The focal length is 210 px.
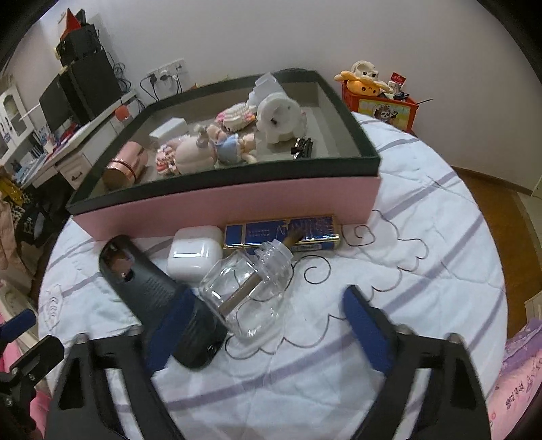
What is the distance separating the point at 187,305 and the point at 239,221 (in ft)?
0.24

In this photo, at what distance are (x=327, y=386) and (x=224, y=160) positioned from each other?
0.19 meters

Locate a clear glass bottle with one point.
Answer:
(247, 294)

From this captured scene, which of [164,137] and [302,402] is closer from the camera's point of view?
[302,402]

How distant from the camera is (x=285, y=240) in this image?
130 millimetres

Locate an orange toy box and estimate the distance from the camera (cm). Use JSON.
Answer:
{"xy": [383, 105], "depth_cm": 65.7}

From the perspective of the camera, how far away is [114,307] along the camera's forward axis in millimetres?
135

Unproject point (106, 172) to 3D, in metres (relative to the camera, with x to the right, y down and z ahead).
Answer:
(-0.187, -0.070, 0.182)

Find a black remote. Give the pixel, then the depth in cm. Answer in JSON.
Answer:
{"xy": [145, 288], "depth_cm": 13.2}

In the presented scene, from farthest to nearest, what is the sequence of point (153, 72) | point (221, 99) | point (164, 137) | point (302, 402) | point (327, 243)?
point (153, 72)
point (221, 99)
point (164, 137)
point (327, 243)
point (302, 402)

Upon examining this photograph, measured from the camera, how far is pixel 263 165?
11.3 centimetres

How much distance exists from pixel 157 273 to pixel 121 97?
48.50 inches

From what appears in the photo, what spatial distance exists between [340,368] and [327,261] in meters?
0.07

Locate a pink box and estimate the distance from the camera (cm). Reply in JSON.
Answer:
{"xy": [236, 203], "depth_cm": 13.6}

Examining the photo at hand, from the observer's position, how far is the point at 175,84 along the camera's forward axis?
838 mm

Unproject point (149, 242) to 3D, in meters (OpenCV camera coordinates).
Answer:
(-0.107, 0.009, 0.169)

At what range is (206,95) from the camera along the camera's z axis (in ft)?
0.87

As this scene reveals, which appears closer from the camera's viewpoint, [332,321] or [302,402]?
[302,402]

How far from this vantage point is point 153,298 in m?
0.13

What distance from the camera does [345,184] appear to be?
0.12 metres

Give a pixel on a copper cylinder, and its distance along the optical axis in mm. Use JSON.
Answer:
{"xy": [123, 166], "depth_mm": 187}

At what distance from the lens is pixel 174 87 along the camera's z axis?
854 mm

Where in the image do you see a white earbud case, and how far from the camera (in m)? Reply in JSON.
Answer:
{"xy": [192, 254], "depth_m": 0.136}
